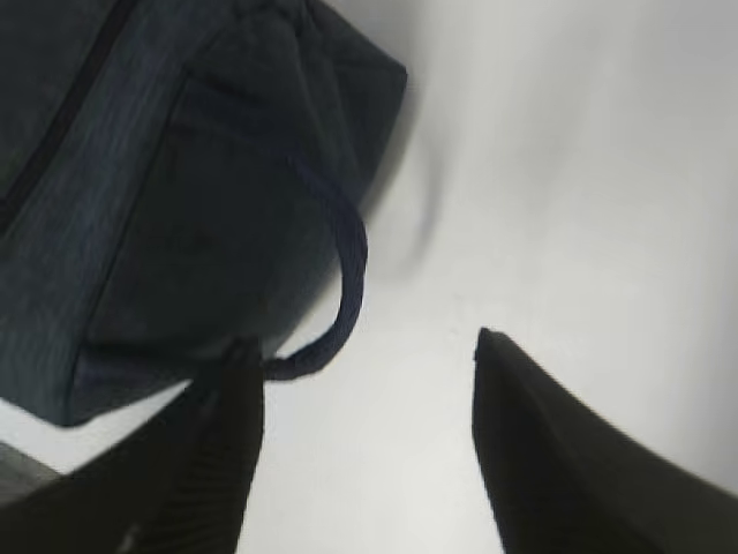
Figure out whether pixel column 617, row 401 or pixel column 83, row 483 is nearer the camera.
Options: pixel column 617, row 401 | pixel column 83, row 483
pixel column 83, row 483
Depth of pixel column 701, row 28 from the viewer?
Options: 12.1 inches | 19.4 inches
12.1 inches
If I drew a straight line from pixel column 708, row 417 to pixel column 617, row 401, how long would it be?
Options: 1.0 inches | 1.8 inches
1.8 inches
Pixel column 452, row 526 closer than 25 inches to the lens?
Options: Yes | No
Yes
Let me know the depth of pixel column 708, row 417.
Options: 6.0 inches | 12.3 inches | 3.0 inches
12.3 inches
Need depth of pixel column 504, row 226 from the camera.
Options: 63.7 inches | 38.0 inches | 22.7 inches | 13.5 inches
13.5 inches
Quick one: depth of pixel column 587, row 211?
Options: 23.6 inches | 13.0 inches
13.0 inches
